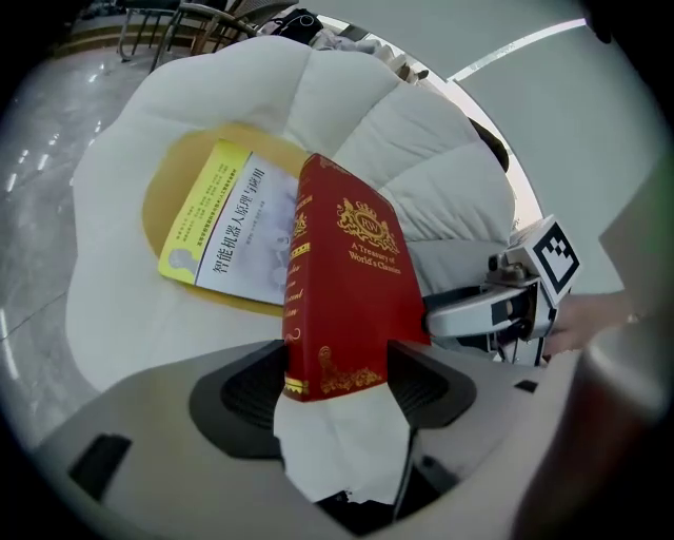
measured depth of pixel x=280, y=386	76 mm
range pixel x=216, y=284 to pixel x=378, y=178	355 mm
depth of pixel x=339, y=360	90 mm
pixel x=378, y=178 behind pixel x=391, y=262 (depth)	171 mm
